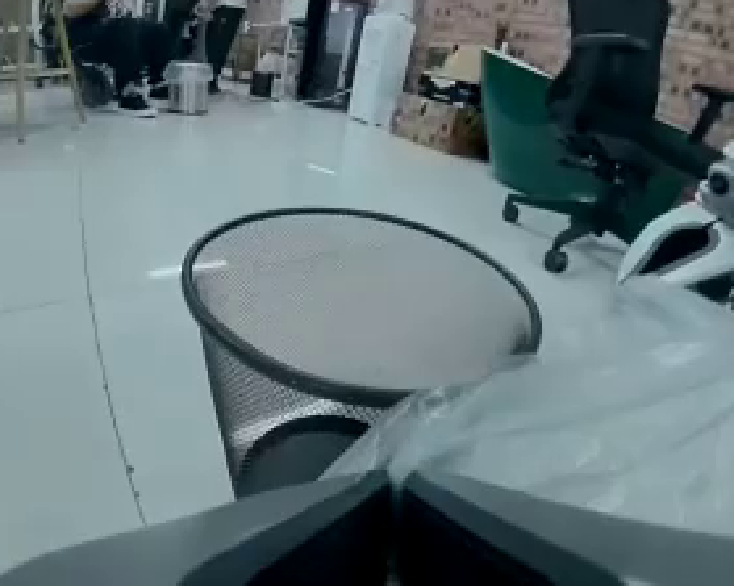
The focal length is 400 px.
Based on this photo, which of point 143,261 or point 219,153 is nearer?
point 143,261

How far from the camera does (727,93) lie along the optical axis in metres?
0.89

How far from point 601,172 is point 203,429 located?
1308 millimetres

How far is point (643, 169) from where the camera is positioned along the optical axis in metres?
0.98

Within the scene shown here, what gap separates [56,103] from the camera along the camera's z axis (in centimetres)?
222.1

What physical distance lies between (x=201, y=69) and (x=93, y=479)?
246.9cm

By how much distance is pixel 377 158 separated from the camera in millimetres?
1876

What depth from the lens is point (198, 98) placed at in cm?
222.0

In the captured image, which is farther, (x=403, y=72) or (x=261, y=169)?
(x=403, y=72)

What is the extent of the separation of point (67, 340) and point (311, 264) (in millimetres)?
428

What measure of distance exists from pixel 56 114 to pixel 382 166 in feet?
6.33

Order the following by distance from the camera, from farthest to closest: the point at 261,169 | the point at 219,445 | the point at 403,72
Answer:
the point at 403,72
the point at 261,169
the point at 219,445

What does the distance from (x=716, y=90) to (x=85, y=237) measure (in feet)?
5.94

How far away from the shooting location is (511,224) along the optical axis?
4.403 ft

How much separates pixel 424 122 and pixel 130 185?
1.97 m

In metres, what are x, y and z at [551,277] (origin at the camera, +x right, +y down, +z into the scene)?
(0.495, -0.042, 1.001)

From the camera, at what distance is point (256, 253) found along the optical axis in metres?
0.31

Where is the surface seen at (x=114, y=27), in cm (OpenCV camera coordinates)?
(-144.7, -148.5, 179.8)

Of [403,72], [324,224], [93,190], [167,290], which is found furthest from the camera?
[403,72]

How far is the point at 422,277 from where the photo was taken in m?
0.35

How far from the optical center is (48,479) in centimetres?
33.4

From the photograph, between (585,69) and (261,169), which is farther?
(261,169)

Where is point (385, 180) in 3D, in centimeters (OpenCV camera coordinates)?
(6.9, -44.7, 152.7)
